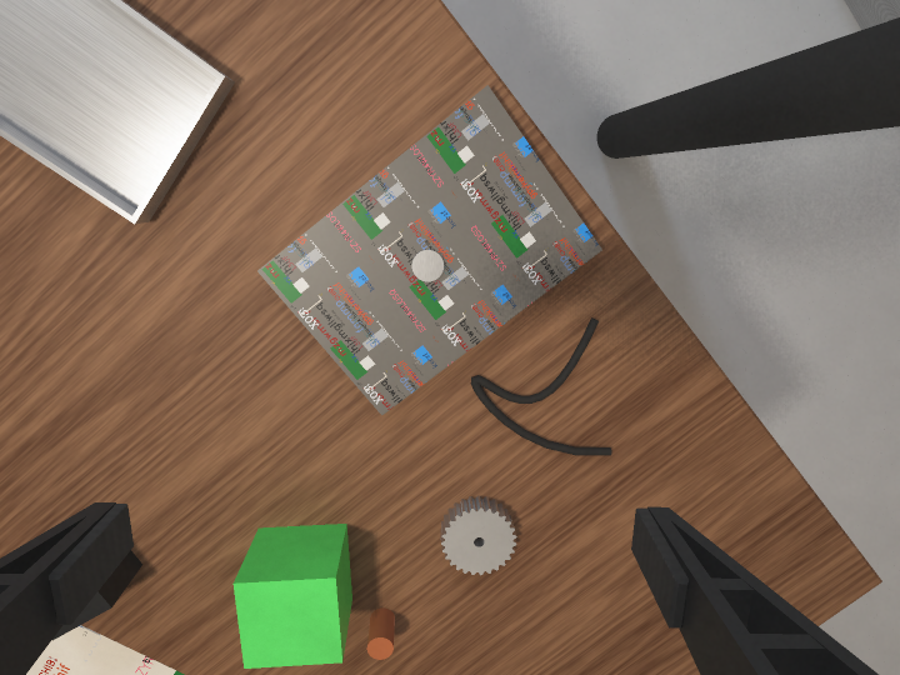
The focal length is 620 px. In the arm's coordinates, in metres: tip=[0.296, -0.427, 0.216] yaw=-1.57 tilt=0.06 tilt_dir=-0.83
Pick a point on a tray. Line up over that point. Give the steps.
Tray: pixel (104, 98)
Going straight down, the gripper lands at: (407, 281)
Gap right in the image ≈ -0.178 m
Gap up in the image ≈ 0.107 m
Image right, in the arm's axes = (cos(yaw), sin(yaw)) = (cos(-1.57), sin(-1.57)) = (0.001, -1.000)
Image up, in the arm's axes = (-sin(yaw), cos(yaw)) = (1.000, 0.001)
Move = gap right · image right + gap up · image up = -0.178 · (0.001, -1.000) + 0.107 · (1.000, 0.001) = (0.107, 0.178) m
Target = tip + move = (0.296, -0.427) + (0.107, 0.178) = (0.403, -0.249) m
Length of the move = √(0.107² + 0.178²) = 0.208 m
Lined up already (within 0.02 m)? 0.208 ≥ 0.02, so no
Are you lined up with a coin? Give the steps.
Coin: pixel (428, 265)
Going straight down, the gripper lands at: (407, 281)
Gap right in the image ≈ 0.013 m
Gap up in the image ≈ 0.011 m
Image right, in the arm's axes = (cos(yaw), sin(yaw)) = (cos(-1.57), sin(-1.57)) = (0.001, -1.000)
Image up, in the arm's axes = (-sin(yaw), cos(yaw)) = (1.000, 0.001)
Move = gap right · image right + gap up · image up = 0.013 · (0.001, -1.000) + 0.011 · (1.000, 0.001) = (0.011, -0.013) m
Target = tip + move = (0.296, -0.427) + (0.011, -0.013) = (0.307, -0.440) m
Length of the move = √(0.011² + (-0.013)²) = 0.017 m
Lined up (within 0.02 m)? 0.017 < 0.02, so yes
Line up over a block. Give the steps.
Block: pixel (294, 596)
Going straight down, the gripper lands at: (407, 281)
Gap right in the image ≈ -0.070 m
Gap up in the image ≈ -0.191 m
Image right, in the arm's axes = (cos(yaw), sin(yaw)) = (cos(-1.57), sin(-1.57)) = (0.001, -1.000)
Image up, in the arm's axes = (-sin(yaw), cos(yaw)) = (1.000, 0.001)
Move = gap right · image right + gap up · image up = -0.070 · (0.001, -1.000) + (-0.191) · (1.000, 0.001) = (-0.191, 0.070) m
Target = tip + move = (0.296, -0.427) + (-0.191, 0.070) = (0.105, -0.357) m
Length of the move = √((-0.191)² + 0.070²) = 0.203 m
Lined up already (within 0.02 m)? 0.203 ≥ 0.02, so no
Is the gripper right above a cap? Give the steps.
Cap: pixel (381, 634)
Going straight down, the gripper lands at: (407, 281)
Gap right in the image ≈ -0.018 m
Gap up in the image ≈ -0.249 m
Image right, in the arm's axes = (cos(yaw), sin(yaw)) = (cos(-1.57), sin(-1.57)) = (0.001, -1.000)
Image up, in the arm's axes = (-sin(yaw), cos(yaw)) = (1.000, 0.001)
Move = gap right · image right + gap up · image up = -0.018 · (0.001, -1.000) + (-0.249) · (1.000, 0.001) = (-0.249, 0.018) m
Target = tip + move = (0.296, -0.427) + (-0.249, 0.018) = (0.047, -0.409) m
Length of the move = √((-0.249)² + 0.018²) = 0.250 m
Lined up (within 0.02 m)? 0.250 ≥ 0.02, so no
